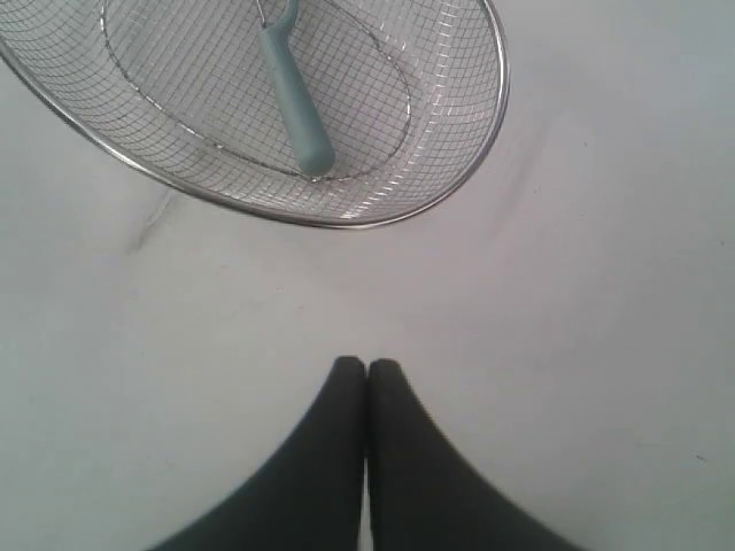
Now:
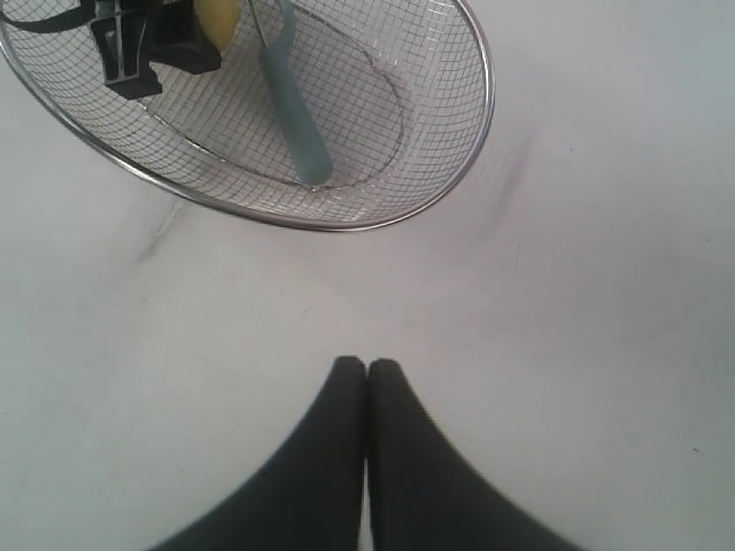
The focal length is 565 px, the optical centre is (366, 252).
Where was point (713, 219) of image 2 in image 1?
[729, 222]
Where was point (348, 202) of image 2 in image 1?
[350, 195]
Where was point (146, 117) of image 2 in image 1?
[138, 99]
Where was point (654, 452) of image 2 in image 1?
[659, 462]
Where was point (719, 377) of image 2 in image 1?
[729, 385]
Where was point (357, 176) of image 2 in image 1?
[360, 167]
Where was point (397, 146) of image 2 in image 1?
[403, 136]
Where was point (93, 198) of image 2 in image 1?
[80, 184]
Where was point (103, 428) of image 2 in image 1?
[89, 428]
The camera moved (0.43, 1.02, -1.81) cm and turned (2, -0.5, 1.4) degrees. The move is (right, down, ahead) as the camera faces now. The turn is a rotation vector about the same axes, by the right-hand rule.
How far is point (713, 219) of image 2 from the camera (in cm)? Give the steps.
In image 1: (729, 222)
Lens distortion: small
Without the rotation = (729, 222) rotated by (-2, 0.5, -1.4) degrees = (735, 233)
Shift in x = 735 − 713 = 22 px
Pixels from centre = 735 − 366 = 369 px
Depth = (focal length × move right − pixels from centre × move ahead) ÷ shift = (565 × 0.43 − 369 × (-1.81)) ÷ 22 = (242.95 − (-667.89)) ÷ 22 = 910.84 ÷ 22 = 41.4 cm
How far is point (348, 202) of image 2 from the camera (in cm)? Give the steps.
In image 1: (350, 195)
Lens distortion: small
Without the rotation = (350, 195) rotated by (-2, 0.5, -1.4) degrees = (354, 215)
Shift in y = 215 − 202 = 13 px
Pixels from centre = 215 − 252 = -37 px
Depth = (focal length × move down − pixels from centre × move ahead) ÷ shift = (565 × 1.02 − (-37) × (-1.81)) ÷ 13 = (576.3 − 66.97) ÷ 13 = 509.33 ÷ 13 = 39.2 cm
